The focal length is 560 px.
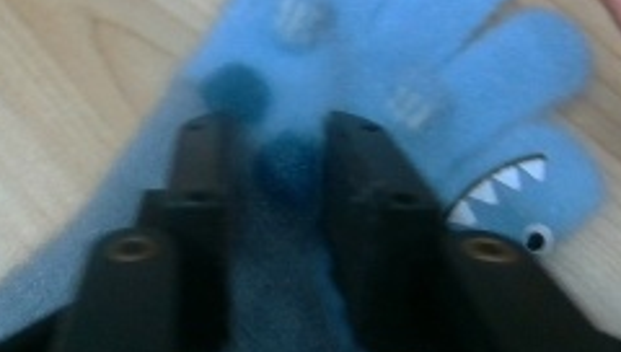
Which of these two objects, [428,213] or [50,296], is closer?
[428,213]

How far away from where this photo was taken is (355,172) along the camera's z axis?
82 mm

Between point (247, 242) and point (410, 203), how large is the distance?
3.2cm

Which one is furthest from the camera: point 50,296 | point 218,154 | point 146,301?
point 50,296

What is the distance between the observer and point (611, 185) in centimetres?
12.4

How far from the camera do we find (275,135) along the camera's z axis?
113 millimetres

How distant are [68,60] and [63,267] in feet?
0.151

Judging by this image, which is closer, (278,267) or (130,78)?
(278,267)

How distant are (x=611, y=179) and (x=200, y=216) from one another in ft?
0.296

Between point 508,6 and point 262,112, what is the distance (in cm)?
6.0

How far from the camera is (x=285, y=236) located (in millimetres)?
96

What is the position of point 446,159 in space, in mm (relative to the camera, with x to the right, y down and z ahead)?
(27, -4, 119)

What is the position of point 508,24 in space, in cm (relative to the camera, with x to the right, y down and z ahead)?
(4.2, -3.3, 12.6)

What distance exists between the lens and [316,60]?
12.2cm

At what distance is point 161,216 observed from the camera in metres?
0.073

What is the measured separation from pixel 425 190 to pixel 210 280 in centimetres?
3.1

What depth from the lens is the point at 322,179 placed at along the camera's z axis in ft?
0.324

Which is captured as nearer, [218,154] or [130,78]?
[218,154]

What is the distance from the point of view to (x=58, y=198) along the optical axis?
0.112 meters

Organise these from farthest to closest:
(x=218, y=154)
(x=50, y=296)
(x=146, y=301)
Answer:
1. (x=50, y=296)
2. (x=218, y=154)
3. (x=146, y=301)

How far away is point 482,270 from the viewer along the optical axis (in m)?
0.069

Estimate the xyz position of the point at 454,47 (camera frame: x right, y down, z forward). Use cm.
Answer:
(3.0, -2.7, 12.4)

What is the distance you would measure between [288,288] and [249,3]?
0.064 meters
